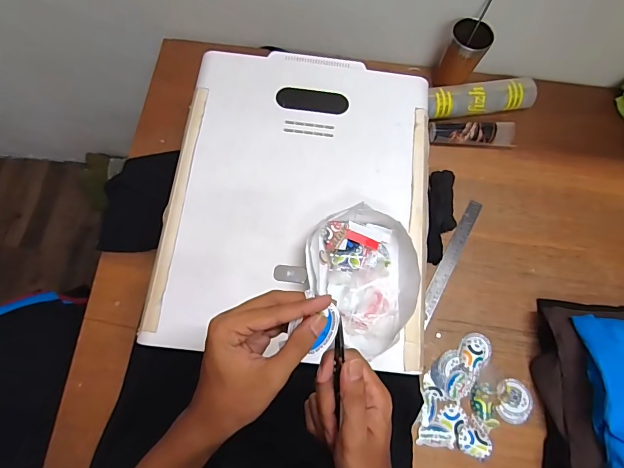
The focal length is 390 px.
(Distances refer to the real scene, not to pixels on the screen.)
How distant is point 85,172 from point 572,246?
5.508 feet

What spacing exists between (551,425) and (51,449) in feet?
2.716

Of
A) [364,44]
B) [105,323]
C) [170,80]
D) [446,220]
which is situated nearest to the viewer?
[105,323]

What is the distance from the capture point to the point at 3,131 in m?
1.584

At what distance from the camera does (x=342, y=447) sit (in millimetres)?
326

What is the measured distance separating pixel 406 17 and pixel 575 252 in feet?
2.683

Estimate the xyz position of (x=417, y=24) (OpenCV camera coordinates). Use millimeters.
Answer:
(315, -621, 1151)

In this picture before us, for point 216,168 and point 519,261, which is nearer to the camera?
point 216,168

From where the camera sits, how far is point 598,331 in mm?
644

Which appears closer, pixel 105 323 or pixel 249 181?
pixel 249 181

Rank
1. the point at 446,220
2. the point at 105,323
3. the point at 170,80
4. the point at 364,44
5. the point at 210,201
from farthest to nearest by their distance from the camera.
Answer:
the point at 364,44 → the point at 170,80 → the point at 446,220 → the point at 105,323 → the point at 210,201

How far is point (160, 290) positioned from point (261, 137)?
0.931 ft

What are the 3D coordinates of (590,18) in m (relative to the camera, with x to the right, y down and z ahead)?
(0.634, -0.491, 0.883)

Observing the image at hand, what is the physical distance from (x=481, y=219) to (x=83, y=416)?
0.818m

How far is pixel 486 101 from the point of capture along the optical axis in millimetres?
830

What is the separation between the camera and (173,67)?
88.5cm

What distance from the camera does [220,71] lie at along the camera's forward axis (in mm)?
658

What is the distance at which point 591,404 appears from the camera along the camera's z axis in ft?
2.034

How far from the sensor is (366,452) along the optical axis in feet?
1.063

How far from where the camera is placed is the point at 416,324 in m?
0.562

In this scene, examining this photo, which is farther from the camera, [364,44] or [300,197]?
[364,44]

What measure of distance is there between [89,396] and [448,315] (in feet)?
2.160

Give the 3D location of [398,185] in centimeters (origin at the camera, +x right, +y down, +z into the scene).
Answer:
(13.9, -7.8, 61.8)
